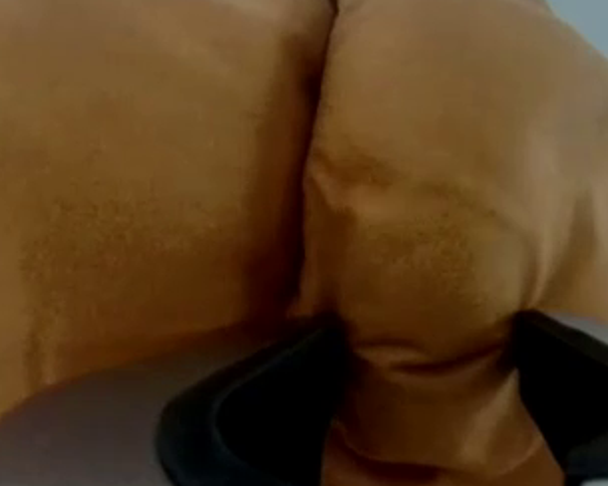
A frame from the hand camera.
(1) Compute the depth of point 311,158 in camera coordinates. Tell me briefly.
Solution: 3.6 inches or so.
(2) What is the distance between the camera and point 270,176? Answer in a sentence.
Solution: It's roughly 3.6 inches from the lens.
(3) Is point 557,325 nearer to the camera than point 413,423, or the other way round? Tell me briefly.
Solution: Point 557,325, by the look of it.
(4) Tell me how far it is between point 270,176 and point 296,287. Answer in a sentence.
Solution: They're about 1.5 inches apart.
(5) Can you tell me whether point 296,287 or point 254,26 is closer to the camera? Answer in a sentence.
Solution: That would be point 254,26.
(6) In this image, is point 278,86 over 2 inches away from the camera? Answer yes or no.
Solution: Yes.
